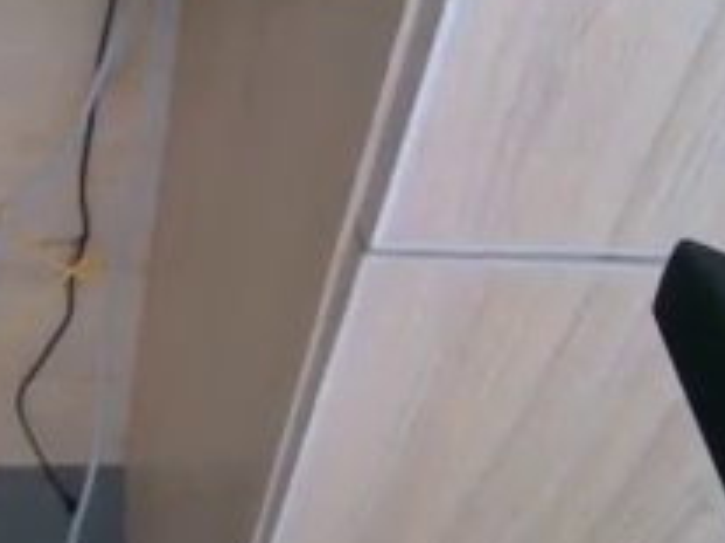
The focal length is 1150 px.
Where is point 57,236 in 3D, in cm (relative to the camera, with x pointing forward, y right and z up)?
(101.6, -27.7, 3.1)

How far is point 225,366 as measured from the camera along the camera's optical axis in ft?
2.259

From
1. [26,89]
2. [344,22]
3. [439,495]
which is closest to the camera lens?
[344,22]

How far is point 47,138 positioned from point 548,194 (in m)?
0.584

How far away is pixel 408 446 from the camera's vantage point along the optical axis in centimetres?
54.8

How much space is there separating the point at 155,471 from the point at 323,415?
0.484 meters

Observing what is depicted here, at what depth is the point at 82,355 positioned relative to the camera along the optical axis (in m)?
1.130

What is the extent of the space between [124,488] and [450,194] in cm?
87.1

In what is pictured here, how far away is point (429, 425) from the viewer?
0.541 metres

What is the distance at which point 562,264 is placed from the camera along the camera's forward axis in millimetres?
490

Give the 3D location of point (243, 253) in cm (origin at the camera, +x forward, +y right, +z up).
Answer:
(64.9, -7.0, 0.9)

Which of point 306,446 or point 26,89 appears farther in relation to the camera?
point 26,89

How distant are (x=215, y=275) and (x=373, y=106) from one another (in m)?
0.325

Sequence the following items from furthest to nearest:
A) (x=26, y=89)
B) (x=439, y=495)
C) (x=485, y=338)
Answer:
1. (x=26, y=89)
2. (x=439, y=495)
3. (x=485, y=338)

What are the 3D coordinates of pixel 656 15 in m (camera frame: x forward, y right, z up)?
(0.409, 0.093, 0.084)

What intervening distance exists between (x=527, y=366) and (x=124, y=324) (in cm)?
65.3

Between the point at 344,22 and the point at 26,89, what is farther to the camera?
the point at 26,89

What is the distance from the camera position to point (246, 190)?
63.7 centimetres

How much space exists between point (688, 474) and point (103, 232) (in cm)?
58.7

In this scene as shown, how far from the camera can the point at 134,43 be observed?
34.88 inches

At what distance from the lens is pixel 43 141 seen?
3.087ft

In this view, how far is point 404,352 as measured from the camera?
1.659 ft
